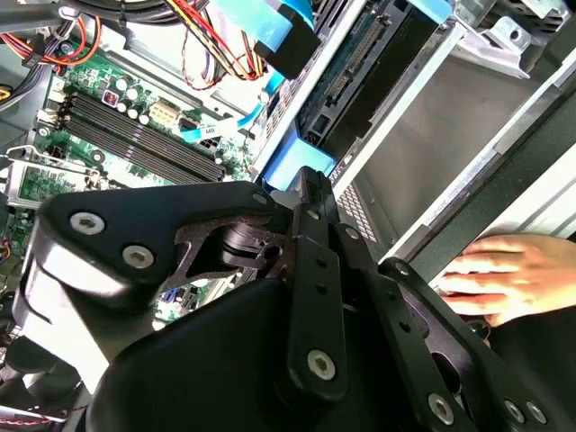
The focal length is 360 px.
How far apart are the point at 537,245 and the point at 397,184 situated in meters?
0.247

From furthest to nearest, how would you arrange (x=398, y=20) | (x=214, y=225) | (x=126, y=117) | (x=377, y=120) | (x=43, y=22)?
1. (x=126, y=117)
2. (x=43, y=22)
3. (x=377, y=120)
4. (x=398, y=20)
5. (x=214, y=225)

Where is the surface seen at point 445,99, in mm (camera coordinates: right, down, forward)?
(107, -77, 237)

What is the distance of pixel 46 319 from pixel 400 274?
0.326ft

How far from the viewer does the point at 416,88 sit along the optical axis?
0.153 meters

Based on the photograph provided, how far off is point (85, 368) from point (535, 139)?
174 millimetres

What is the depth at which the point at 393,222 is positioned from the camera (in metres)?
0.233

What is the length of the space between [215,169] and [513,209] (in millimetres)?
313

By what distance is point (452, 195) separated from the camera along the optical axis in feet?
0.545

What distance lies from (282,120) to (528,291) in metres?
0.354

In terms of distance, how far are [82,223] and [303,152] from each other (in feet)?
0.355

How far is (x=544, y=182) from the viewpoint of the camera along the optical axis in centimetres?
36.0

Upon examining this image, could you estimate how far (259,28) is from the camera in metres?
0.089

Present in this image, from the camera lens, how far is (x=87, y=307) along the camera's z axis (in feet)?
0.225

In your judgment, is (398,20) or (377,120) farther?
(377,120)

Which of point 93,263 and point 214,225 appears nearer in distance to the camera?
point 93,263

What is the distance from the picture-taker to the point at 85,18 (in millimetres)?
257

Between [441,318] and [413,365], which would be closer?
[413,365]

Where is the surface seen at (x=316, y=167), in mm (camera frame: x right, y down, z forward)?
(14, -22, 167)

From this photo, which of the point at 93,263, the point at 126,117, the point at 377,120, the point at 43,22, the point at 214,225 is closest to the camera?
the point at 93,263

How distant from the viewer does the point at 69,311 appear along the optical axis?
68 mm

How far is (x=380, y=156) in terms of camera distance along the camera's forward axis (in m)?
0.294

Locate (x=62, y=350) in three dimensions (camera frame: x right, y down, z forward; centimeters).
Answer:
(-4.7, 2.9, 7.4)
